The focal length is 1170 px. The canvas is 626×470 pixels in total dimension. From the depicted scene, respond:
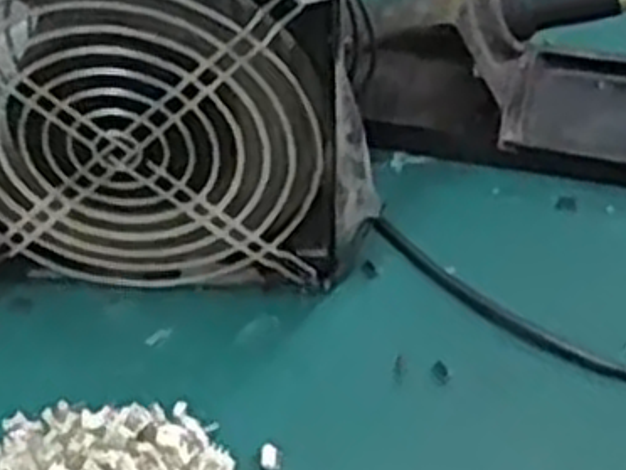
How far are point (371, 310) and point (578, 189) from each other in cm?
10.8

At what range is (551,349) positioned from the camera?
427mm

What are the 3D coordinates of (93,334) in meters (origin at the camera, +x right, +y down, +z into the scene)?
(-0.082, 0.037, 0.438)

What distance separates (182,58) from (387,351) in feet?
0.444

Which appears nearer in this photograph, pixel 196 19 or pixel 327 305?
pixel 196 19

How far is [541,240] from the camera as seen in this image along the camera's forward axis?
0.464 m

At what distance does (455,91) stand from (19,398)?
23.3cm

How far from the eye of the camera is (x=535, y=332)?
0.431 meters

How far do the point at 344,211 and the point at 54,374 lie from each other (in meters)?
0.121

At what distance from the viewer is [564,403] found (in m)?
0.414

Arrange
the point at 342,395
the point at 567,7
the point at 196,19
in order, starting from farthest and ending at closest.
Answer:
the point at 567,7
the point at 342,395
the point at 196,19

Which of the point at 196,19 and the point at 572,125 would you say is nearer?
the point at 196,19

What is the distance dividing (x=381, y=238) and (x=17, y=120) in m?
0.152

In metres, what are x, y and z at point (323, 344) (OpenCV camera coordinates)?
(0.004, 0.040, 0.434)

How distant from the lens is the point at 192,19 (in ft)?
1.189

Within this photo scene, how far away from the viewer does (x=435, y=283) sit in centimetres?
45.1

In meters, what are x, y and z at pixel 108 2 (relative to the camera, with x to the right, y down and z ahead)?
(-0.064, -0.073, 0.363)

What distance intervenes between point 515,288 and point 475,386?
0.047m

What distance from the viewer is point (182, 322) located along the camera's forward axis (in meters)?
0.440

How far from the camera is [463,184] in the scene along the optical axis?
0.490 metres

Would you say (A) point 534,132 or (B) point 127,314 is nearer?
(B) point 127,314

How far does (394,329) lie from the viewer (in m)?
0.438

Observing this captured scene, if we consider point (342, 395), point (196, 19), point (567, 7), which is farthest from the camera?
point (567, 7)
